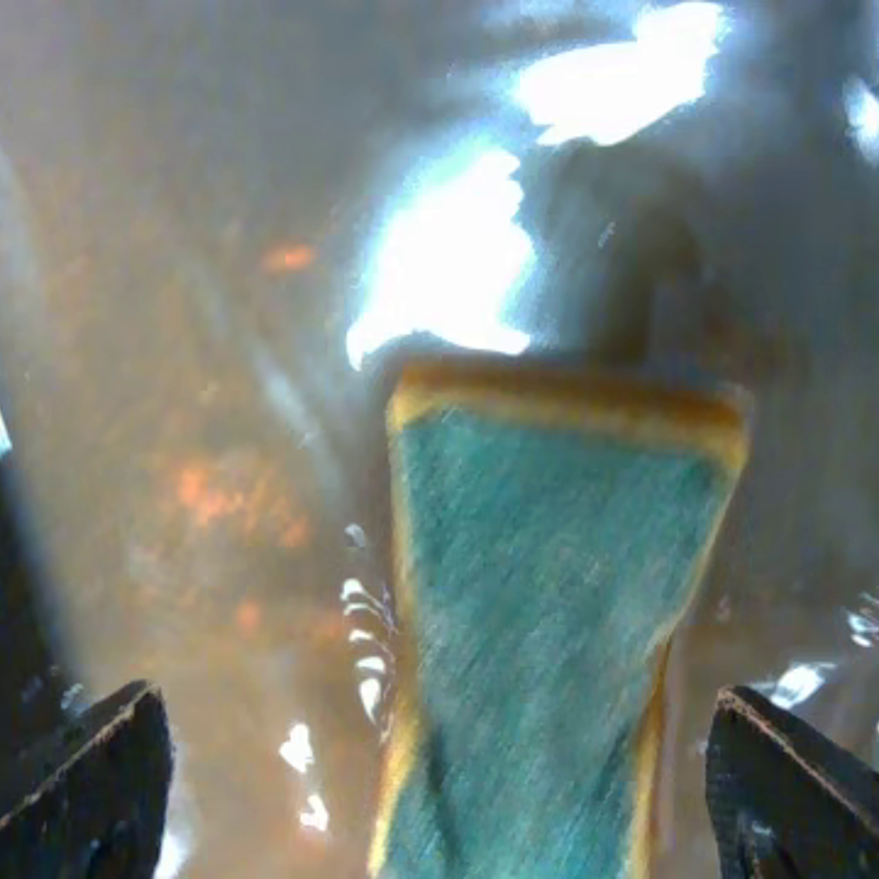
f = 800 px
Distance from the fingertips to the sponge: 4.5 centimetres.
